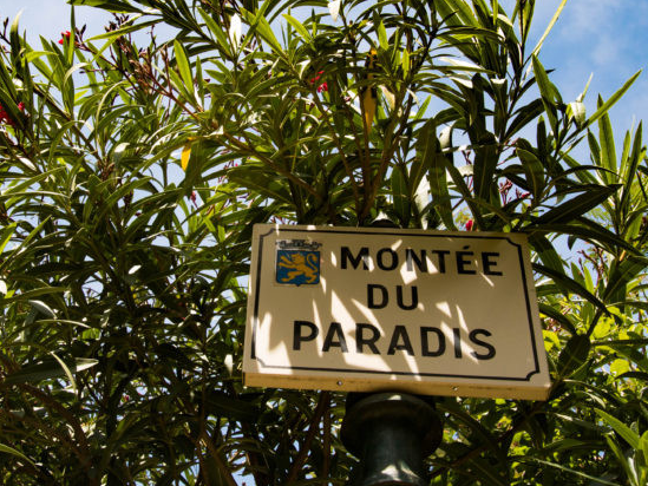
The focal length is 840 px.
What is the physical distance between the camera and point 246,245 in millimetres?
1701

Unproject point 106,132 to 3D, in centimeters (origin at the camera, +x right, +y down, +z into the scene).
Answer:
(-48, -24, 181)

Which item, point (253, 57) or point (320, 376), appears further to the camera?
point (253, 57)

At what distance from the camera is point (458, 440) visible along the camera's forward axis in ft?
6.10

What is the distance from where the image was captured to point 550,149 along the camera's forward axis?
160cm

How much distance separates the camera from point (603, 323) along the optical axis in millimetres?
1909

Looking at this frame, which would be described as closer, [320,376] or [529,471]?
[320,376]

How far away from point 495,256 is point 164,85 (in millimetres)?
841

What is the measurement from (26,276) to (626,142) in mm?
1190

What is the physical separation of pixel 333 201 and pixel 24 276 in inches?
24.8

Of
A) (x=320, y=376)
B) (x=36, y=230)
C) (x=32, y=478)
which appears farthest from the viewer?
(x=32, y=478)

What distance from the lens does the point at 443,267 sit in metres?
1.41

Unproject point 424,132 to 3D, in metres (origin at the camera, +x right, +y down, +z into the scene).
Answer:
(0.19, -0.21, 1.56)

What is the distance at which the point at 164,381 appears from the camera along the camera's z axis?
180cm

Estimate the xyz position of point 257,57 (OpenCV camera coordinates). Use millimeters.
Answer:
(-130, -364, 1616)

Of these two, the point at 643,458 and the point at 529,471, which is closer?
the point at 643,458

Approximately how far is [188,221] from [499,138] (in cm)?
75

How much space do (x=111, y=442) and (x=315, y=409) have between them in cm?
39

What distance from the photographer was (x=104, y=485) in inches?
71.8

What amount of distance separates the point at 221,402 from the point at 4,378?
41 centimetres

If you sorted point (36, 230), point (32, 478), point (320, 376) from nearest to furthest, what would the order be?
point (320, 376)
point (36, 230)
point (32, 478)

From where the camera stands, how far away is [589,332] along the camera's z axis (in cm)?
151

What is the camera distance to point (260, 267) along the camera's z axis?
1387 mm
